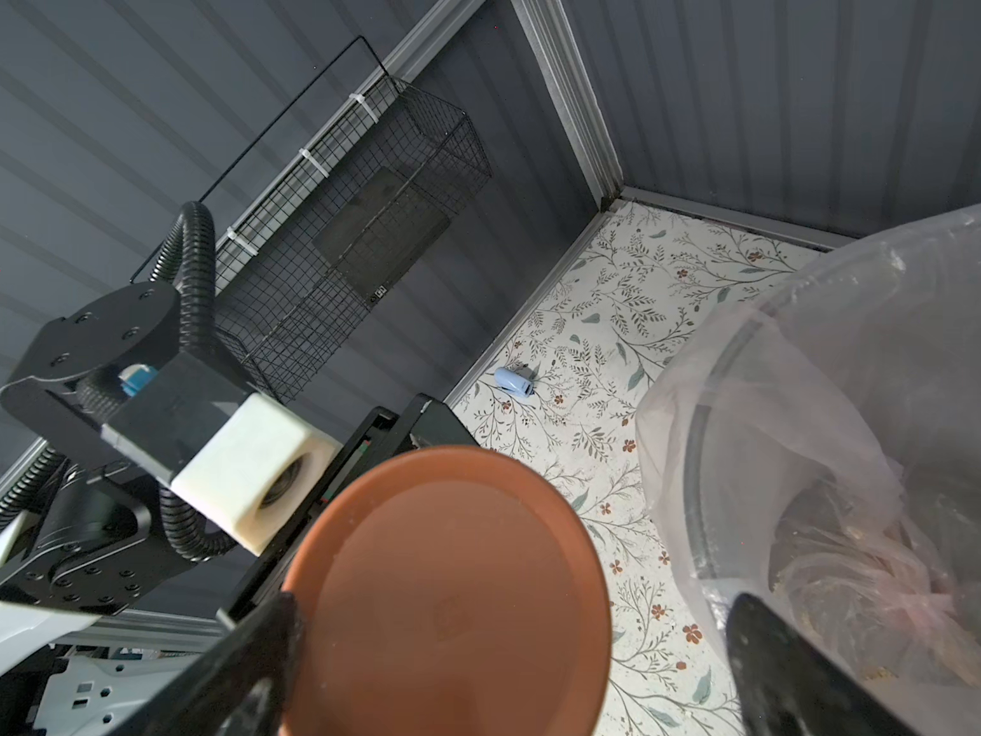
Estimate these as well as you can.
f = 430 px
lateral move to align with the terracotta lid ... 0.7 in to the left
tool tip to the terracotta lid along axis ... 0.3 in
